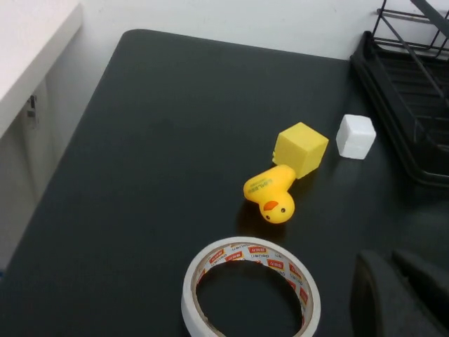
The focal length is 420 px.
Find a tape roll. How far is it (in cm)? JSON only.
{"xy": [255, 249], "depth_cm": 32.7}
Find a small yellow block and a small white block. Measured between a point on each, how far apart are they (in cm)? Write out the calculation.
Small yellow block: pixel (299, 147), depth ~ 40.8 cm
Small white block: pixel (356, 135), depth ~ 45.1 cm
Offset across the image ~ 6.9 cm
Depth offset = 45.1 - 40.8 = 4.3 cm
Straight-line distance = sqrt(offset across the image**2 + depth offset**2) = sqrt(6.9**2 + 4.3**2) = 8.1 cm
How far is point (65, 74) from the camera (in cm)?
70.1
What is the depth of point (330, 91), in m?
0.583
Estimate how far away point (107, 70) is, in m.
0.534
